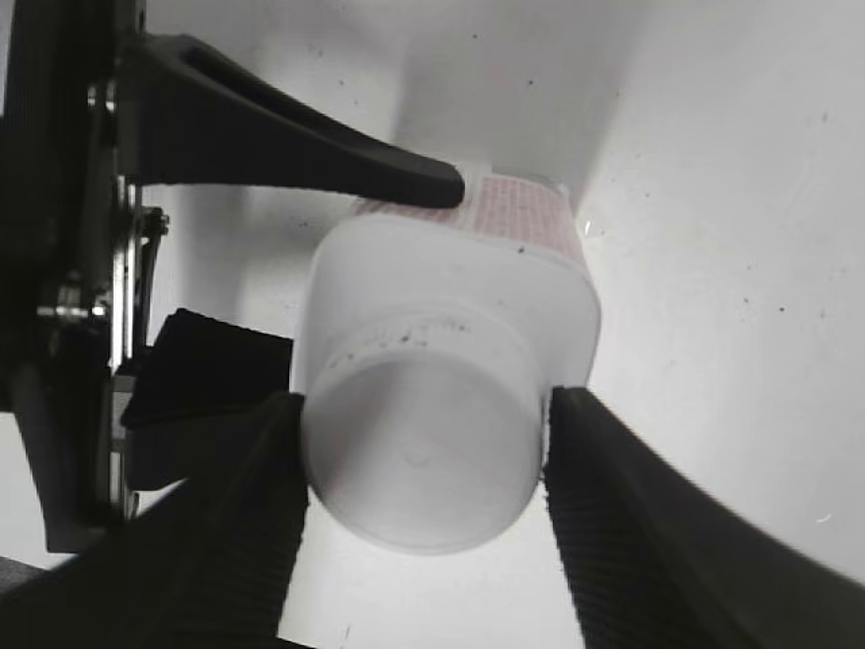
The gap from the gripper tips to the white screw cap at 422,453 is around 2cm.
